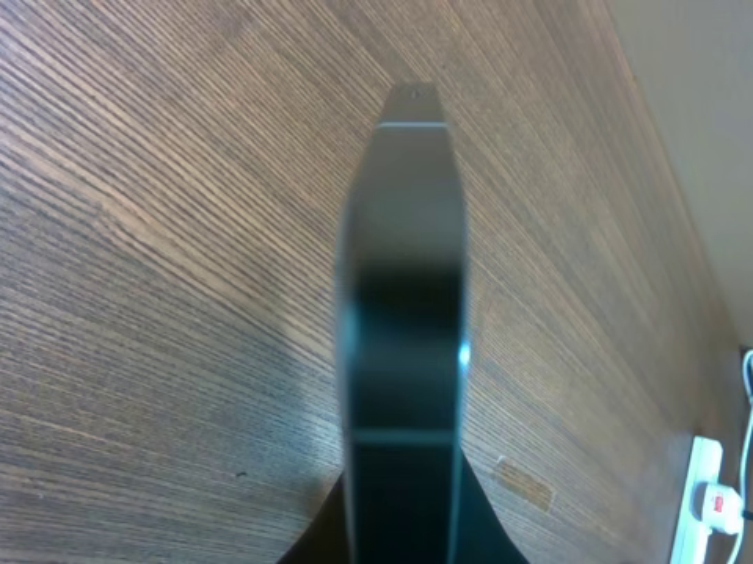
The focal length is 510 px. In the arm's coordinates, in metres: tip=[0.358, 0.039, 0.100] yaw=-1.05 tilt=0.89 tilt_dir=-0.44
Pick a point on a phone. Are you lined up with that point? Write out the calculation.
Phone: pixel (403, 314)
Spot straight below the gripper: (174, 379)
Error right in the picture ~ -0.032 m (as if seen from straight overhead; perspective puts the point's pixel right of the landing spot)
Error up in the picture ~ 0.030 m
Picture right, in the arm's axes = (cos(yaw), sin(yaw)) = (cos(-1.05), sin(-1.05)) = (0.498, -0.867)
Picture up, in the arm's axes = (-sin(yaw), cos(yaw)) = (0.867, 0.498)
Move = error right * picture right + error up * picture up = -0.032 * (0.498, -0.867) + 0.030 * (0.867, 0.498) = (0.010, 0.043) m
New position = tip + move = (0.358, 0.039) + (0.010, 0.043) = (0.368, 0.082) m
Length of the move = sqrt(0.010**2 + 0.043**2) = 0.044 m
Lined up (within 0.02 m)? 0.044 >= 0.02, so no
